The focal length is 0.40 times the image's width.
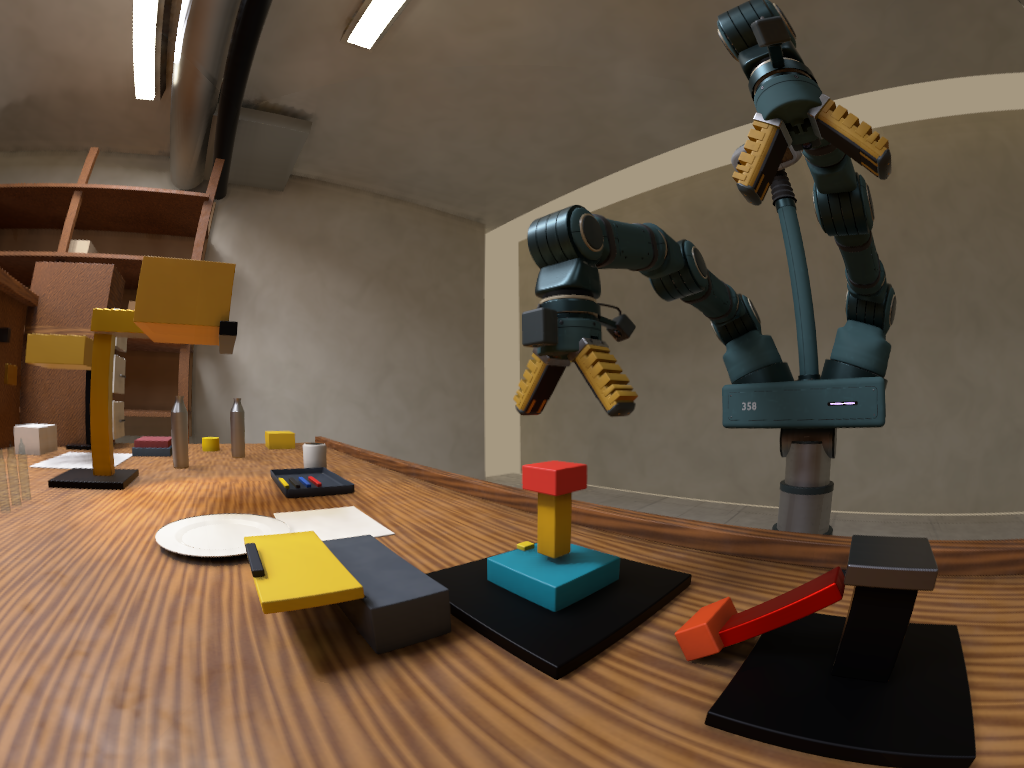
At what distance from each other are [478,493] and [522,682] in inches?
26.92

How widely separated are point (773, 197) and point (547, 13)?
7.076 feet

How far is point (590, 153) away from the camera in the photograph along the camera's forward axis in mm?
3515

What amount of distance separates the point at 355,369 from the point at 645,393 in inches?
123.27

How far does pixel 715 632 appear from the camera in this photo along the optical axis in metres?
0.26

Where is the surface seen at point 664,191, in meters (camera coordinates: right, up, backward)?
(1.755, 2.215, -4.089)

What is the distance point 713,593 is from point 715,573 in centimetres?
6.1

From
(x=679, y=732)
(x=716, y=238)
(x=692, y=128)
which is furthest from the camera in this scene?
(x=716, y=238)

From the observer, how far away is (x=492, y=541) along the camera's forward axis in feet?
2.05

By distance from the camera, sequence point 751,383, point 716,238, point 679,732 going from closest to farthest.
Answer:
point 679,732, point 751,383, point 716,238

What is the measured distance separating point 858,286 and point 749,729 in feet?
2.54

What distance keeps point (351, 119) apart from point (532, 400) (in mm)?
3593

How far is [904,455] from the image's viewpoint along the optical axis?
221.5cm

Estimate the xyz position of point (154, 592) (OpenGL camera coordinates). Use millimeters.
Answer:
(-413, -241, -294)

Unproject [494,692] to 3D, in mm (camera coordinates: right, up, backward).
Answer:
(-13, -236, -248)

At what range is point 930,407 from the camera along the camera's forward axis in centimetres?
204.9

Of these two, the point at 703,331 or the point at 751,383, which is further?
the point at 703,331

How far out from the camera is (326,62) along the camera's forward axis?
6.813ft

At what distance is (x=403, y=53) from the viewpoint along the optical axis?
213.0 centimetres

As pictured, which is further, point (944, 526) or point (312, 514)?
point (944, 526)

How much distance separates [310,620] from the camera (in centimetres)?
33.0

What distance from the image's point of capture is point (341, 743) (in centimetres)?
17.3

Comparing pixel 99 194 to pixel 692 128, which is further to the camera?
pixel 692 128
